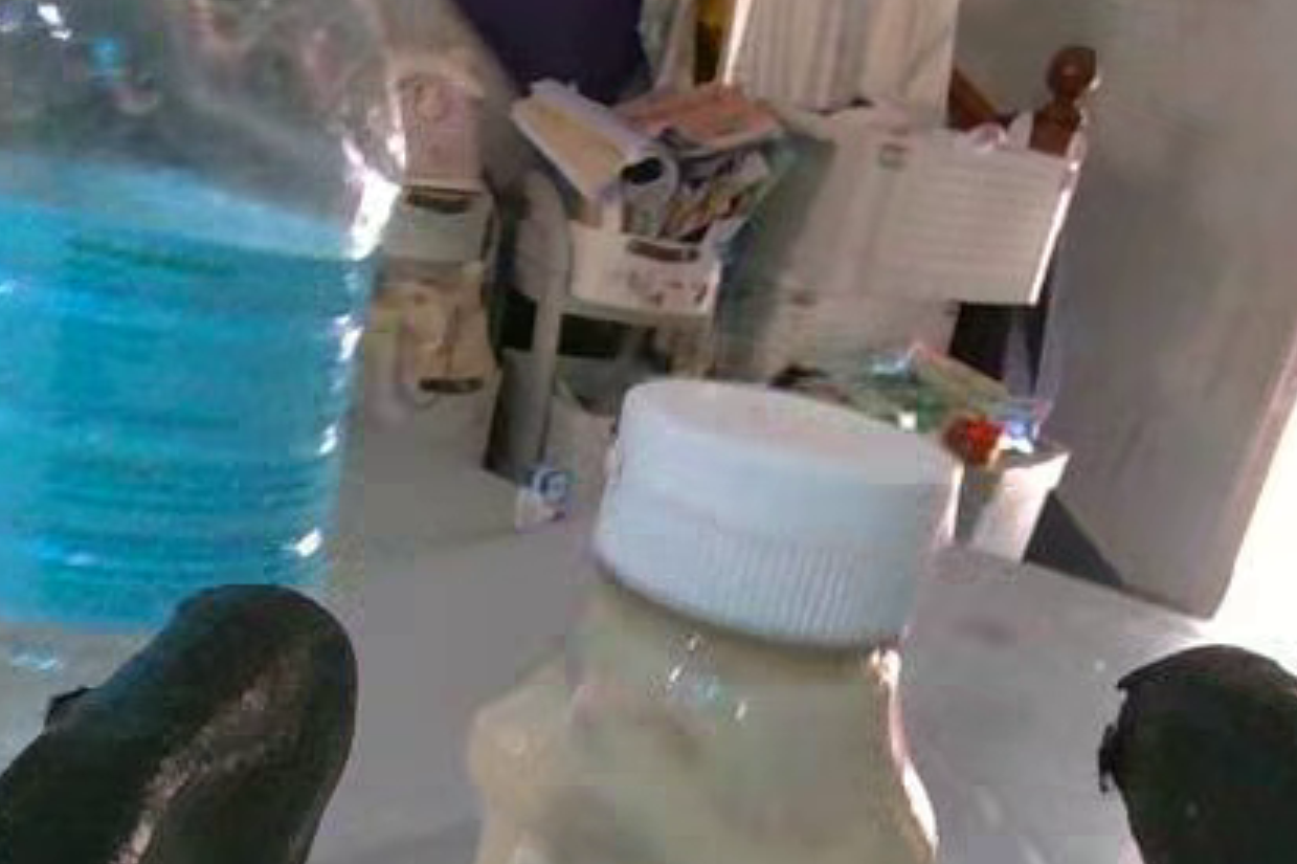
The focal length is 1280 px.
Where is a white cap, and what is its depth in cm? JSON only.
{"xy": [774, 519], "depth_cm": 13.3}
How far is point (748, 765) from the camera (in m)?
0.137
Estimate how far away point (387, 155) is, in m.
0.164
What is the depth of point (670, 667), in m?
0.141
